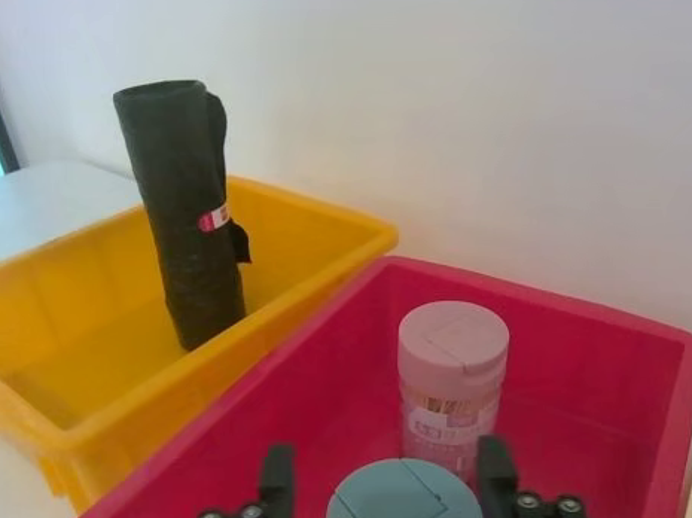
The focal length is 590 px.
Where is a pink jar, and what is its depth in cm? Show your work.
Location: (454, 341)
Edges: (400, 383), (499, 395)
Size in the image = sqrt((499 - 400)^2 + (395 - 383)^2) = 100 px
True size: about 4.4 cm
Depth = focal length * true size / size in the image = 590 * 4.4 / 100 = 26.0 cm
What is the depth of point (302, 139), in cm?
46.3
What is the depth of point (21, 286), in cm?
35.4
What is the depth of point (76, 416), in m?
0.341
